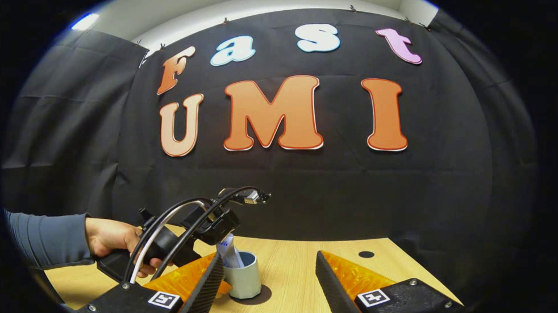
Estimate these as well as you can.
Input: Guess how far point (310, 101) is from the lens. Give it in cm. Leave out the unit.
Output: 58.4
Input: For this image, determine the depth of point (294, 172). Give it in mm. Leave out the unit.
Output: 579
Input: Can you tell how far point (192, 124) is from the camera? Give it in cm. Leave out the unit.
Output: 68.4
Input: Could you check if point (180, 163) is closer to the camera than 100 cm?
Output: yes
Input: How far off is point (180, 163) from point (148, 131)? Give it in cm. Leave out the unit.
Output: 31.1
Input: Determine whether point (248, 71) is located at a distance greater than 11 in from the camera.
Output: yes
